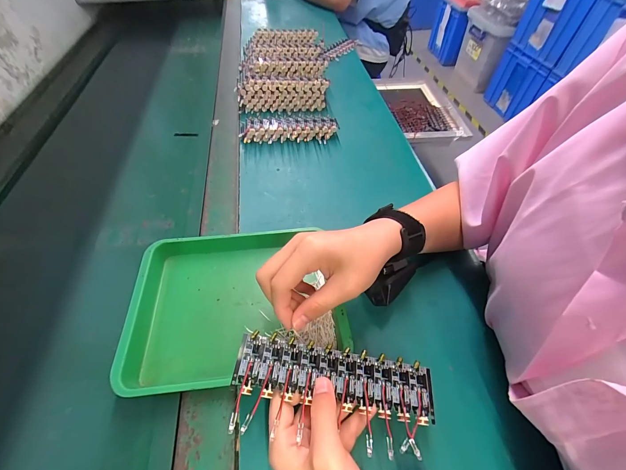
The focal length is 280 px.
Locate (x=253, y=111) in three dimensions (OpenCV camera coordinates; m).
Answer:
(-0.117, -0.239, 0.545)

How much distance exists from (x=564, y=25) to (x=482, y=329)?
6.091ft

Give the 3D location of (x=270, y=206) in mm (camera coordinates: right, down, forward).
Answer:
(-62, -41, 403)

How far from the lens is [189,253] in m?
0.34

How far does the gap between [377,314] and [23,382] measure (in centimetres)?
65.4

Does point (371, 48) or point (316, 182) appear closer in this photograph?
point (316, 182)

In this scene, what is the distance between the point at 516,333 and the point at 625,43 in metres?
0.21

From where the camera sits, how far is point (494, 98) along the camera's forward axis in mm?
1876

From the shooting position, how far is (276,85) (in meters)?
0.54

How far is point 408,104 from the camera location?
100.8 centimetres

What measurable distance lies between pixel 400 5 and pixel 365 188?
0.97m

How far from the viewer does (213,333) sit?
0.29 metres

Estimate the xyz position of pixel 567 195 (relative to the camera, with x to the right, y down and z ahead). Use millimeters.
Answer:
(162, -25, 182)

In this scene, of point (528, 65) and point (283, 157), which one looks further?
point (528, 65)

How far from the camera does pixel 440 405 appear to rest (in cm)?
27.1

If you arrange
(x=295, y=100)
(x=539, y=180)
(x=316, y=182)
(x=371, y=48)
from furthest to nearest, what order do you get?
(x=371, y=48)
(x=295, y=100)
(x=316, y=182)
(x=539, y=180)

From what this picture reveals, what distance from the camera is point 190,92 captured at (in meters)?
0.68

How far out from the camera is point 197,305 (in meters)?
0.30

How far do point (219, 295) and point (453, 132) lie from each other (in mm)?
931

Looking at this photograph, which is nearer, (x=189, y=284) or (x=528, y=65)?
(x=189, y=284)

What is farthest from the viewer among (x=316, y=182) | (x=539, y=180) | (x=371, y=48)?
(x=371, y=48)

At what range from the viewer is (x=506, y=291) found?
9.35 inches

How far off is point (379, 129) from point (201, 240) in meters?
0.40
